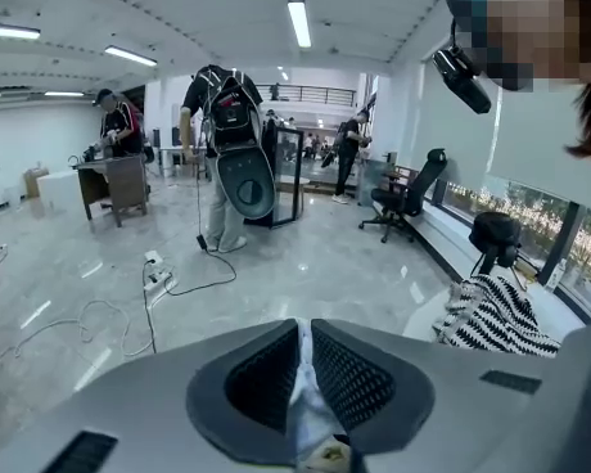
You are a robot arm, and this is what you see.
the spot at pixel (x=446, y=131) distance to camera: 5.7 ft
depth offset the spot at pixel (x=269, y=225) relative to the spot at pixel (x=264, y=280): 2.5 ft
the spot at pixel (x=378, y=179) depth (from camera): 9.1 ft
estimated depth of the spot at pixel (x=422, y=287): 4.3 ft
